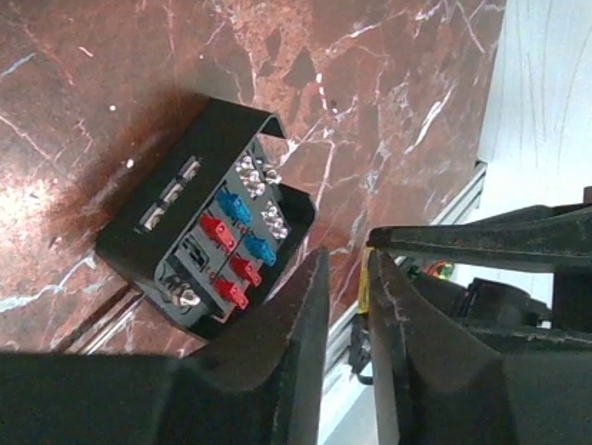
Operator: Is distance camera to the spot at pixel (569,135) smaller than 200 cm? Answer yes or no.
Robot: Yes.
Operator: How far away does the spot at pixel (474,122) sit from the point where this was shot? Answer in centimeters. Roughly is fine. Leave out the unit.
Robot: 65
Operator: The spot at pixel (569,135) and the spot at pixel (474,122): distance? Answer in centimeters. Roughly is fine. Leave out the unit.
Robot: 16
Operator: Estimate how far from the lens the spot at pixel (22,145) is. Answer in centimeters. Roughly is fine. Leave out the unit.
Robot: 19
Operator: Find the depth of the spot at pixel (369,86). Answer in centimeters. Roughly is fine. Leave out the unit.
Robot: 38
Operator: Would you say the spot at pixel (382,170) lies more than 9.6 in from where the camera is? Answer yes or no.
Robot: Yes.
